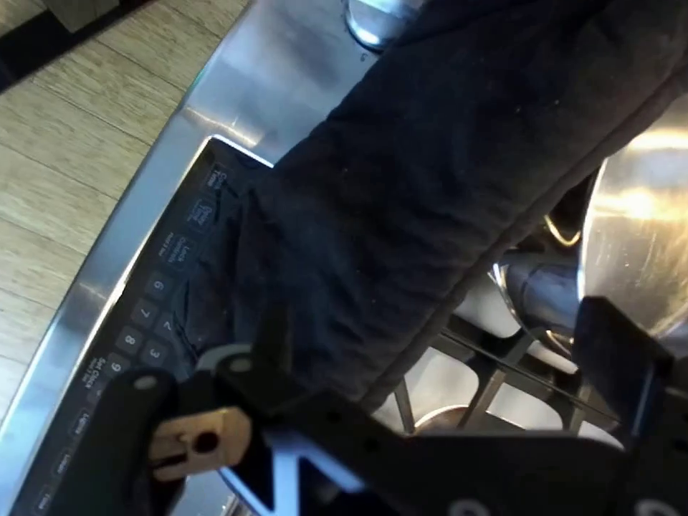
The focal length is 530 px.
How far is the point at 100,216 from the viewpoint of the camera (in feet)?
3.837

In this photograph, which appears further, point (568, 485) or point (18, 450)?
point (18, 450)

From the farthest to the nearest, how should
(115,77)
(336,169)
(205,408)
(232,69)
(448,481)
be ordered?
(115,77), (232,69), (336,169), (205,408), (448,481)

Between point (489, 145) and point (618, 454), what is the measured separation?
0.133m

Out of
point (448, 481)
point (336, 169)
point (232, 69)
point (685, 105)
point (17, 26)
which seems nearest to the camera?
point (448, 481)

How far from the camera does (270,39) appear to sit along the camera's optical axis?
0.313m

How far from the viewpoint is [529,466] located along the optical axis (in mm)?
89

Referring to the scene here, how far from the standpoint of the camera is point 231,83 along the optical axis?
31.4 centimetres

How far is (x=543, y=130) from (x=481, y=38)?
2.34 inches

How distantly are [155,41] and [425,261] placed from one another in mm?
1113

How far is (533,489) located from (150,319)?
0.917ft

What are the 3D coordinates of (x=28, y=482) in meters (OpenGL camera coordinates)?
(-0.198, -0.141, -0.325)

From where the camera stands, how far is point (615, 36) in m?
0.182

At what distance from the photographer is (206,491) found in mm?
339

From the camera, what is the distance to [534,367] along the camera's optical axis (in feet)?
1.265

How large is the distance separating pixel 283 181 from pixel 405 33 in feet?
0.318

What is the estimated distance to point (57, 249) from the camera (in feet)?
3.816

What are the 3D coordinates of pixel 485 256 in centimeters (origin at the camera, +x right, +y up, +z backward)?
(5.5, 0.1, -20.4)

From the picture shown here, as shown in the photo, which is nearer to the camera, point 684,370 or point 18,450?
point 684,370

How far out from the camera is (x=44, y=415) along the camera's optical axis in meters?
0.324

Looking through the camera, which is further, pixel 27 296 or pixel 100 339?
pixel 27 296

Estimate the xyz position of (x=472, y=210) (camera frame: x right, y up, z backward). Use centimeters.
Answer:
(4.8, 1.8, -19.9)
